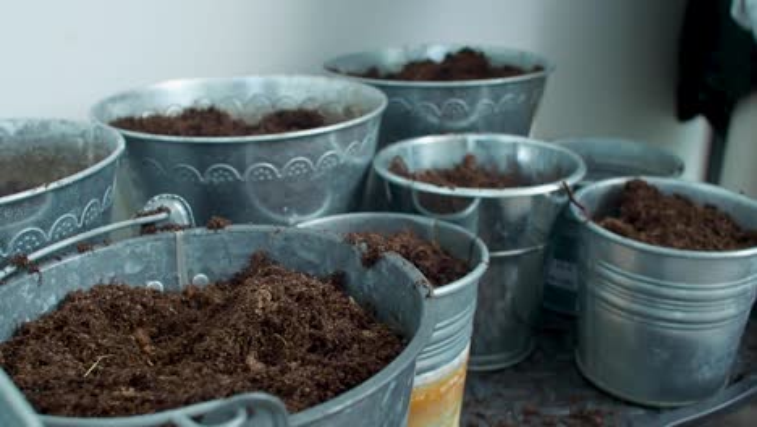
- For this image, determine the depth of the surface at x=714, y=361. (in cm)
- About 84.2 centimetres.
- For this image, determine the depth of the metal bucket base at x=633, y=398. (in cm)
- About 85.8 centimetres.
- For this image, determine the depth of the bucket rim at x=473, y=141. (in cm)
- About 91.0 centimetres.
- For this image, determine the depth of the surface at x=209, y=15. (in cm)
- About 89.8 centimetres.
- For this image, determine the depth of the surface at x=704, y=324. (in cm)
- About 82.1 centimetres.
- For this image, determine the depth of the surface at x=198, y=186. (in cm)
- About 75.7 centimetres.
